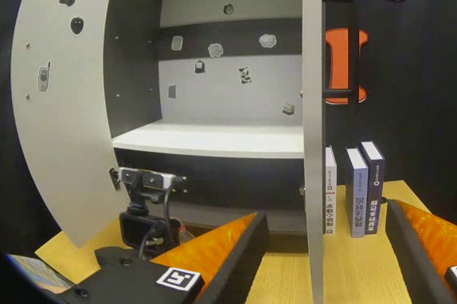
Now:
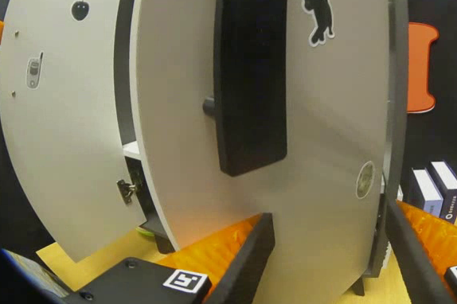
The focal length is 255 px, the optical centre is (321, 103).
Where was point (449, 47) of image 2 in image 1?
[377, 48]
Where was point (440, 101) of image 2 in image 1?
[370, 94]
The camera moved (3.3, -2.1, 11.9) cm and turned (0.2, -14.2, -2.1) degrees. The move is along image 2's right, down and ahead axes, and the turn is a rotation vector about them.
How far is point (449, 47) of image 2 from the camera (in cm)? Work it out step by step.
Same point in image 1: (377, 48)
Lens distortion: too large to triangulate
Depth ≈ 66.0 cm
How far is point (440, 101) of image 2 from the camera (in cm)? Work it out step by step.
Same point in image 1: (370, 94)
Lens distortion: too large to triangulate
Depth ≈ 68.7 cm
